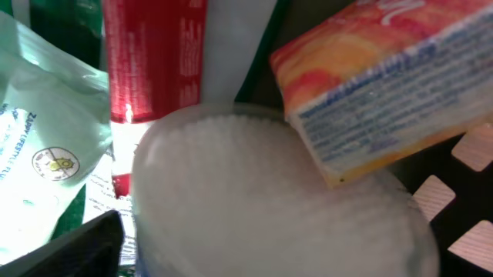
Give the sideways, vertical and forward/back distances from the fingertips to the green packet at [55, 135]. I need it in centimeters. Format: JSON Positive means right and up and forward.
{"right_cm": -5.9, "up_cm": 4.0, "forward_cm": -0.2}

